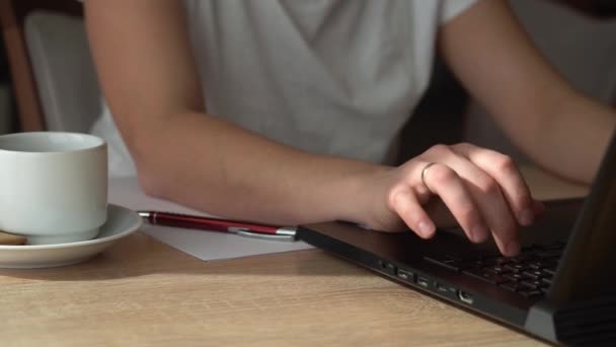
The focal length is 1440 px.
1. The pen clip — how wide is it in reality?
roughly 0.004 m
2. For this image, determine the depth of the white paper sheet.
roughly 1.139 m
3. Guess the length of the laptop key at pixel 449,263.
roughly 0.036 m
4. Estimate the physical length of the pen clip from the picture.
roughly 0.047 m
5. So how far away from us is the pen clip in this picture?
roughly 1.138 m
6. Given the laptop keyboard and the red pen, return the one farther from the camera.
the red pen
